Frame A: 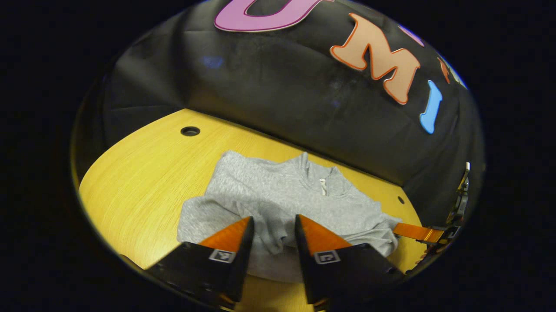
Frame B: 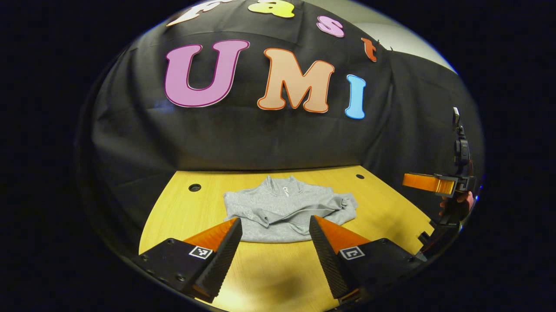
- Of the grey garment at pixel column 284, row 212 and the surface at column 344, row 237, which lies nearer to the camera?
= surface at column 344, row 237
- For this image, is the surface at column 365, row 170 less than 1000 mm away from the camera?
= Yes
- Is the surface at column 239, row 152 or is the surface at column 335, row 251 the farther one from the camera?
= surface at column 239, row 152
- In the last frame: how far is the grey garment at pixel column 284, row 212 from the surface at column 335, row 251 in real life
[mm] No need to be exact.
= 350
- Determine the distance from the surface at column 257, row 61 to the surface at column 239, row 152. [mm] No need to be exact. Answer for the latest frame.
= 405
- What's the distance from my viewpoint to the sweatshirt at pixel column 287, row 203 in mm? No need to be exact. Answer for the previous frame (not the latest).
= 221
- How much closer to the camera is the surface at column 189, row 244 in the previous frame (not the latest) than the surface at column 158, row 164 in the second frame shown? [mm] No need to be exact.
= 378
